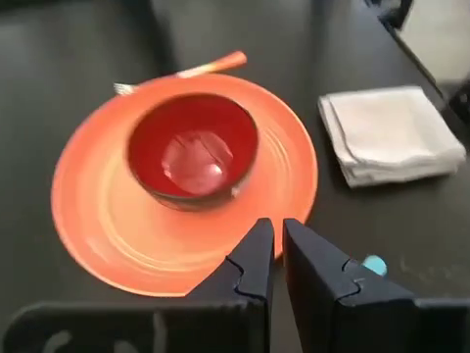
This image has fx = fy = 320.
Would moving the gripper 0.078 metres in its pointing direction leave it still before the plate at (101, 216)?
Yep.

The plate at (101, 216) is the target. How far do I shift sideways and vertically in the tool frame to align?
Left 6.1 inches; down 3.2 inches.

